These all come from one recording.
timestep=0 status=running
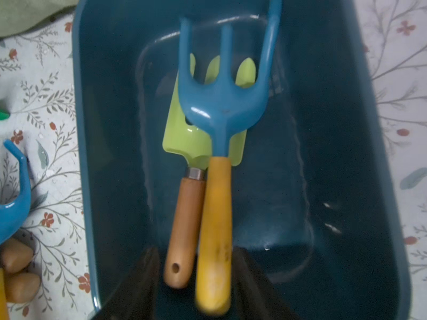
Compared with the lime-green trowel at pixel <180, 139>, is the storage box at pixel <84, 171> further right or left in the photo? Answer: left
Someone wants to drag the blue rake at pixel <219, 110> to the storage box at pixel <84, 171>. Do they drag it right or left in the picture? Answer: left
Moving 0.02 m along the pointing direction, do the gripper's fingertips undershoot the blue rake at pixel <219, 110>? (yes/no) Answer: Yes.
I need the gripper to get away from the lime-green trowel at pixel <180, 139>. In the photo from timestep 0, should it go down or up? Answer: down
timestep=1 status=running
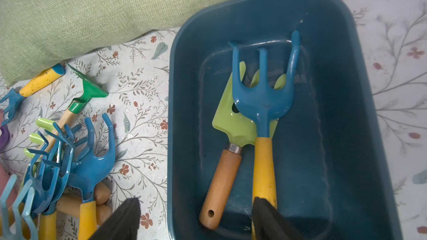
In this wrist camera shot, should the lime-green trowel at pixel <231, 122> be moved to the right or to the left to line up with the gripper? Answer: left
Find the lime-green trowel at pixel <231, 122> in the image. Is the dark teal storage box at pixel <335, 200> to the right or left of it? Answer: right
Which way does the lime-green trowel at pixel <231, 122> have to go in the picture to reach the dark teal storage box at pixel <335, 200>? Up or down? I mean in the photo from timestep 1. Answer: down
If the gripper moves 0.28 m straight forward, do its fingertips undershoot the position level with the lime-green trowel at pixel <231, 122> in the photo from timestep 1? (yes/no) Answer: No.
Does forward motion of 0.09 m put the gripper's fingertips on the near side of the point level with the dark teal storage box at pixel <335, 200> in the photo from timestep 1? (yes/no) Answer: No.
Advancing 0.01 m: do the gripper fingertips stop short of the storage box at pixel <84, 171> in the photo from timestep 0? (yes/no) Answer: Yes.
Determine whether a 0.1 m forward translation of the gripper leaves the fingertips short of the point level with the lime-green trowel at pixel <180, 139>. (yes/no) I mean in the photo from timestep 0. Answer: No.
